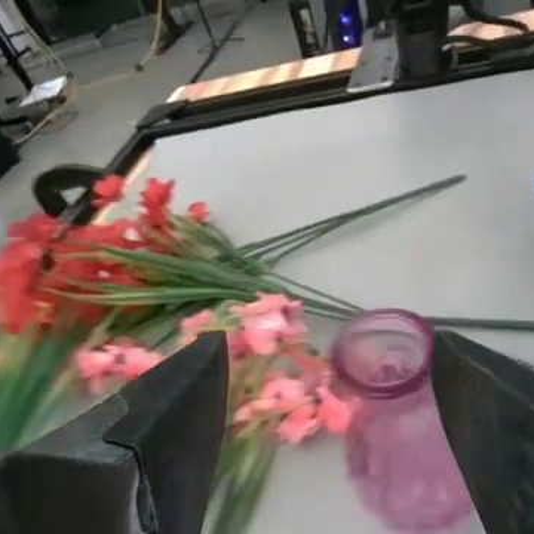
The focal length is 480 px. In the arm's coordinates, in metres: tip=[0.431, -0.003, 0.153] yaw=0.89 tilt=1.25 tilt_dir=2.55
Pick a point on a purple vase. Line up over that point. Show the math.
Purple vase: at (401, 460)
Where the gripper would land: below the picture
Offset right in the picture ≈ 0.008 m
Offset up in the picture ≈ 0.026 m
Picture right, in the arm's axes = (cos(yaw), sin(yaw)) = (cos(0.89), sin(0.89)) = (0.629, 0.777)
Picture up, in the arm's axes = (-sin(yaw), cos(yaw)) = (-0.777, 0.629)
Move = offset right × picture right + offset up × picture up = 0.008 × (0.629, 0.777) + 0.026 × (-0.777, 0.629) = (-0.015, 0.023) m
Target = tip + move = (0.431, -0.003) + (-0.015, 0.023) = (0.416, 0.020) m
Distance to move = √((-0.015)² + 0.023²) = 0.027 m
Lined up to begin with (within 0.02 m)? 0.027 ≥ 0.02, so no
